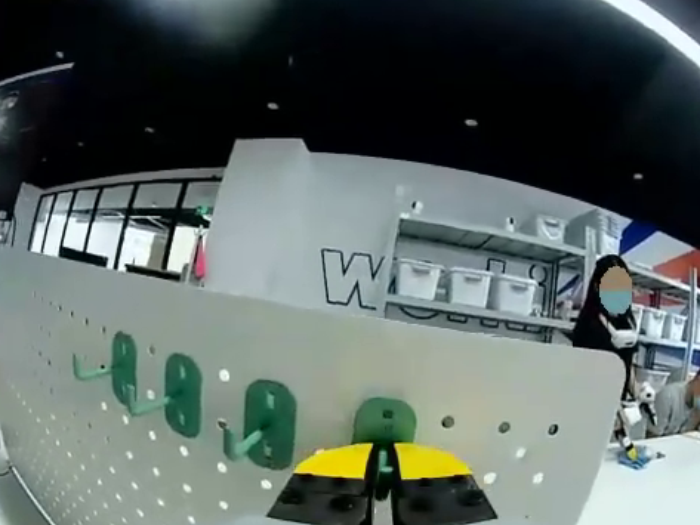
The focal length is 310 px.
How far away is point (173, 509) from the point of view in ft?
0.412

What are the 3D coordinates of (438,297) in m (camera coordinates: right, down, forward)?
(0.608, 0.239, 2.083)

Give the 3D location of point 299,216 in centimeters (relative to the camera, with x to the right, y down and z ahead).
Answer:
(-44.2, -40.6, 271.9)

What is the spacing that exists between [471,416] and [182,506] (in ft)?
0.572

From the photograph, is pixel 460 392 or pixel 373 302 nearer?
pixel 460 392

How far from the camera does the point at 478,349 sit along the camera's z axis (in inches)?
4.60

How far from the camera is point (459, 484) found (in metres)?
0.067

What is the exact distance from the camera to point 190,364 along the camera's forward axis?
13.6 centimetres

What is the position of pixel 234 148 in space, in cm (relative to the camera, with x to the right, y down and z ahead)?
(-118.3, -117.8, 291.2)

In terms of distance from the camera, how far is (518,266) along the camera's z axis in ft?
8.072

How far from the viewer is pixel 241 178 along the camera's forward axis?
9.238 ft

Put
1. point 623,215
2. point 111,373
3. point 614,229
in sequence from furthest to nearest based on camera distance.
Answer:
point 623,215
point 614,229
point 111,373

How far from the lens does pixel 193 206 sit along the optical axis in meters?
3.641

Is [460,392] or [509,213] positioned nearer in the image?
[460,392]

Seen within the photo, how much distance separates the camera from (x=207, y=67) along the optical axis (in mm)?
1980

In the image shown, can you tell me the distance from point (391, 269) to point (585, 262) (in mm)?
1480

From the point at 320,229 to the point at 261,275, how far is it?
640 mm

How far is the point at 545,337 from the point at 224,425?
276.3 cm

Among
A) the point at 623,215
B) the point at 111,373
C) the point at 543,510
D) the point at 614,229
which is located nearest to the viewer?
the point at 543,510

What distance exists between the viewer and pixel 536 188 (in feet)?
8.501

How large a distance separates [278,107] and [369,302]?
6.125 feet

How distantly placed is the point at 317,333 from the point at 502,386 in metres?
0.082

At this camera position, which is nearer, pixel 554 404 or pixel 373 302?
pixel 554 404
